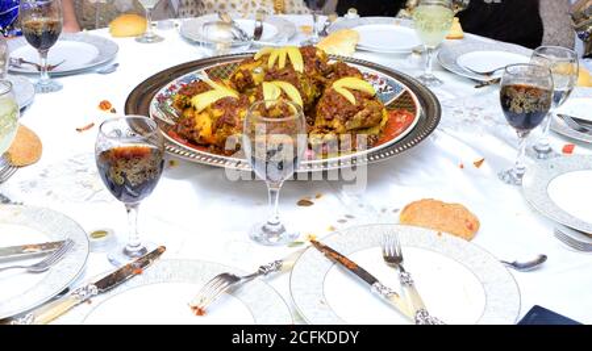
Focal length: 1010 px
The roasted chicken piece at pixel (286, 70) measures 0.15 m across.
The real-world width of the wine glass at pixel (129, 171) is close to 0.08 m.
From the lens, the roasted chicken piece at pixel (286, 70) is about 1.59 m away.
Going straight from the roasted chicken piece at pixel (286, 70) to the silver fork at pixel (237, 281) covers 0.50 m.
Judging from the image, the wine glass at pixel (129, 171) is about 0.18 m long.
